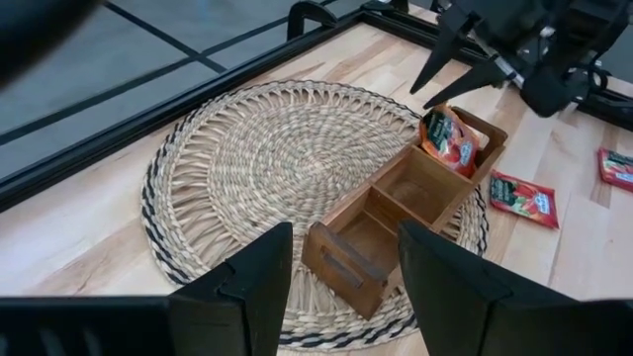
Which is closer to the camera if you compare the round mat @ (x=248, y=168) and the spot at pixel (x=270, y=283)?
The spot at pixel (x=270, y=283).

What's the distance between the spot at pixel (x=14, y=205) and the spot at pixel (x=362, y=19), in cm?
Roughly 63.6 cm.

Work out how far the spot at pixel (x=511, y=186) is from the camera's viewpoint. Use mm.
Roughly 387 mm.

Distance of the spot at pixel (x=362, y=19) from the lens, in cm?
Roughly 66.3 cm.

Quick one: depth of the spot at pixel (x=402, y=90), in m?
Roughly 0.508 m.

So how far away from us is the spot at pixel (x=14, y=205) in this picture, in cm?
Roughly 30.2 cm.

